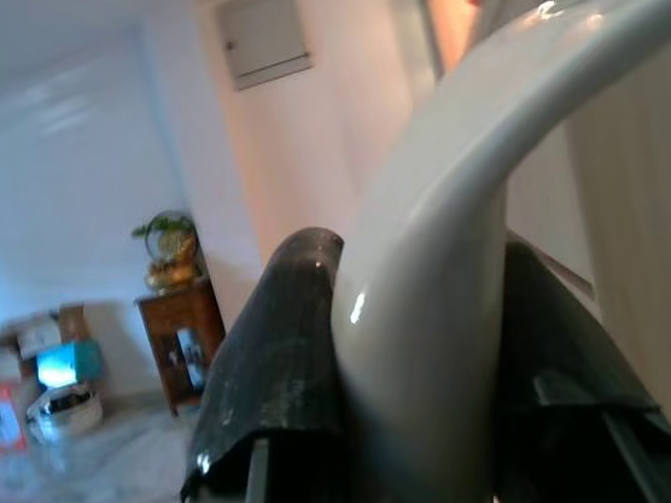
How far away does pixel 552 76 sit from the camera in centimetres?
6.3

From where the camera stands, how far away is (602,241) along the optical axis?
0.585 metres

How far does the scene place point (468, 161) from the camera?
70 millimetres

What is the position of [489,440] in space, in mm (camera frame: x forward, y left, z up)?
(63, -20, -24)

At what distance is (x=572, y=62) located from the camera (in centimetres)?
6.2

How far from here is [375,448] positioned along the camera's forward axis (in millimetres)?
59

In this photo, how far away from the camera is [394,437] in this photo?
5.8 centimetres

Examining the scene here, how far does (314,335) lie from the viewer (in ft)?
0.198

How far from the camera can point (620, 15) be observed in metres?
0.058

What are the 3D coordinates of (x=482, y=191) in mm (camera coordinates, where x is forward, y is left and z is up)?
(68, -20, 8)

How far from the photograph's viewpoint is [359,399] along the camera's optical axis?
5.8cm

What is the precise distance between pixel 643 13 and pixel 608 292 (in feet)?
2.024

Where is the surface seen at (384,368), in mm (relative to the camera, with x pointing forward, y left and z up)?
(57, -6, -14)
